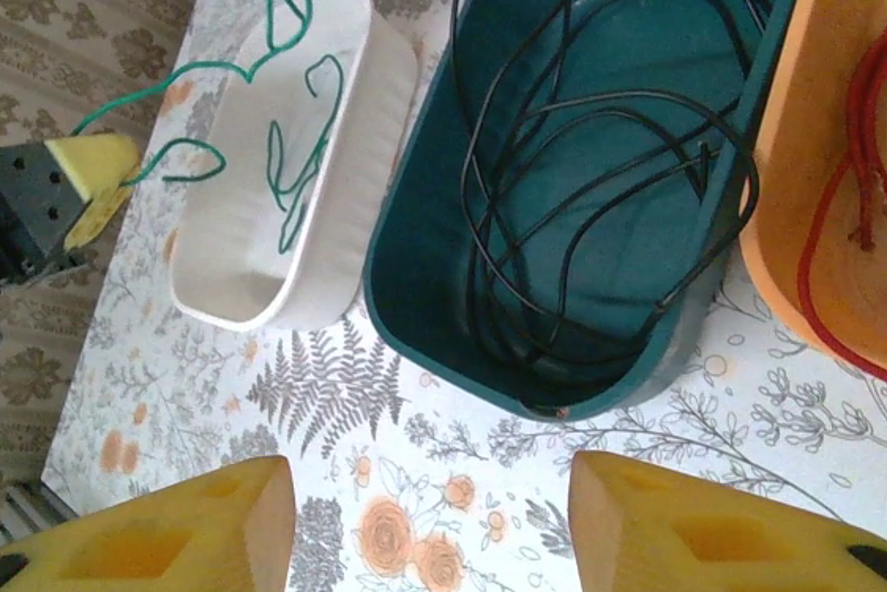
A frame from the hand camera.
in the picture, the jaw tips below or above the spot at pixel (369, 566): Above.
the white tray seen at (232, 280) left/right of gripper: Left.
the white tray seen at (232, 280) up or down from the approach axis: Down.
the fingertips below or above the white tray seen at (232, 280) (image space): Below.
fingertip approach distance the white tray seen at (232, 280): 0.361 meters.
